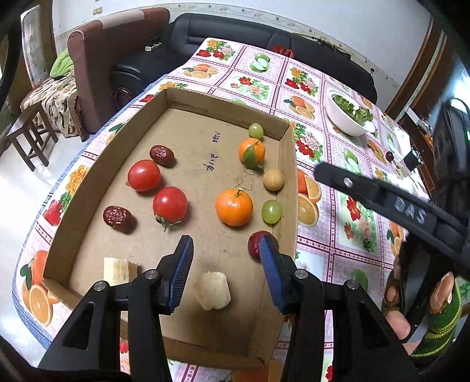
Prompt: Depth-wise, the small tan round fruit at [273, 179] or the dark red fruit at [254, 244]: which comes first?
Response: The dark red fruit is closer.

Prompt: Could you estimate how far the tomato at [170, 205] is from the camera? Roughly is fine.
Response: Around 0.15 meters.

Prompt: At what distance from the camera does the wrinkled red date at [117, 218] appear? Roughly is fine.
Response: I'd say 0.14 meters.

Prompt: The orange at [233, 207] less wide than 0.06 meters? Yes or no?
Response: Yes

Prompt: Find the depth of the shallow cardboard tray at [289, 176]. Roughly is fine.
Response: Approximately 0.20 meters.

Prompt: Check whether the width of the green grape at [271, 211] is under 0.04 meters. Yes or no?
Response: Yes

